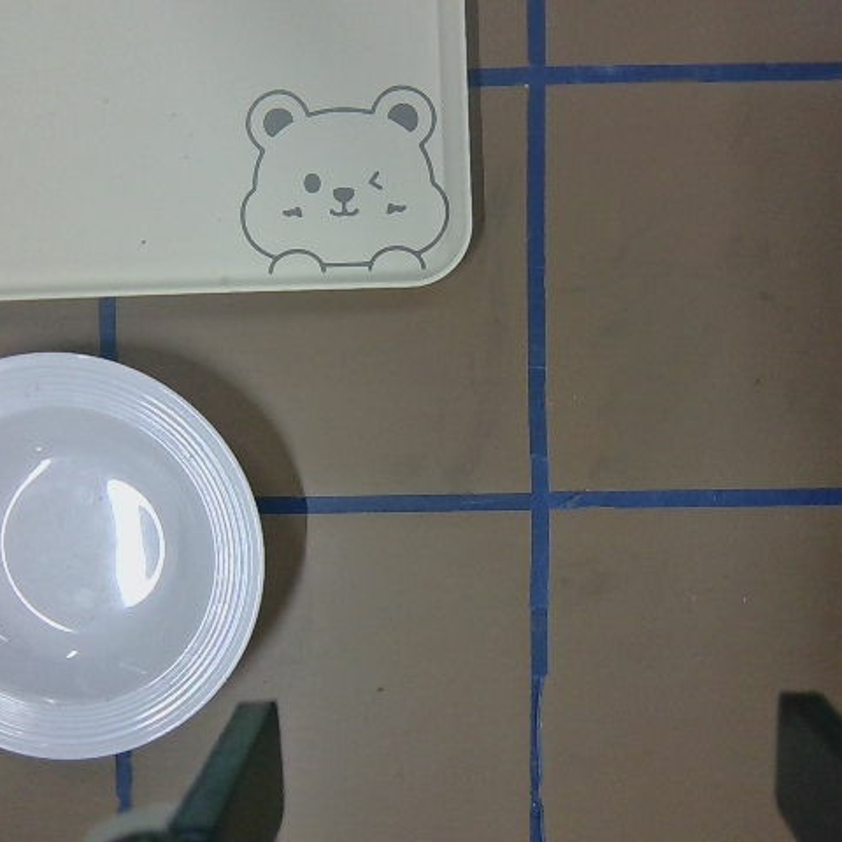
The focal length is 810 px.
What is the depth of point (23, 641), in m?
0.464
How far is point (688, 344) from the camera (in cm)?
46.2
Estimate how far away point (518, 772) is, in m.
0.479
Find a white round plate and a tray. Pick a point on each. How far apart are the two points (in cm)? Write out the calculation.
White round plate: at (83, 548), depth ≈ 46.7 cm
Tray: at (102, 148), depth ≈ 45.4 cm
Offset across the image ≈ 22.7 cm
Depth offset = 46.7 - 45.4 = 1.3 cm
Straight-line distance = sqrt(offset across the image^2 + depth offset^2) = sqrt(22.7^2 + 1.3^2) = 22.7 cm
